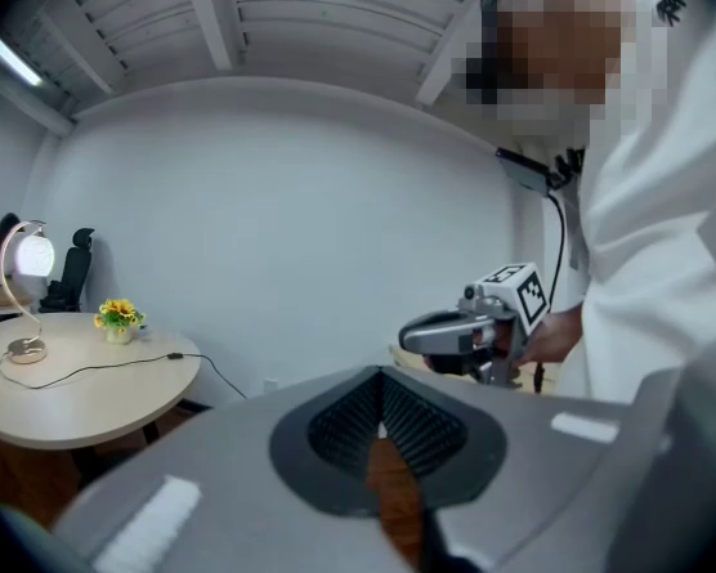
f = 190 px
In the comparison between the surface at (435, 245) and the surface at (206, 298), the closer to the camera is the surface at (206, 298).
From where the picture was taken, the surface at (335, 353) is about 119.2 cm away.
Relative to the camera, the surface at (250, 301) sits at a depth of 107.5 cm.
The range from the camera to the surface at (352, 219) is 115.7 cm.
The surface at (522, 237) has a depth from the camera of 144.6 cm.
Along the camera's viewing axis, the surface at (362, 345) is 122.3 cm out.
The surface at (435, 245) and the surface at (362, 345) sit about 84.2 cm from each other.
